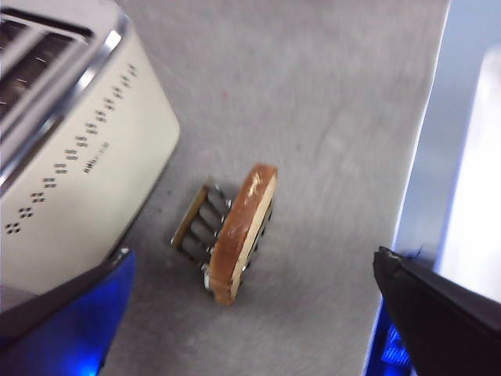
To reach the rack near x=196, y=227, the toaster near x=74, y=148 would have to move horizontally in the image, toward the right.
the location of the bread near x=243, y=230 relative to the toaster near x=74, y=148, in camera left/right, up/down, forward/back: 13.5 centimetres right, 6.1 centimetres down and 3.6 centimetres back
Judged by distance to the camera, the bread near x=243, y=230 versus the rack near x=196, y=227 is closer.
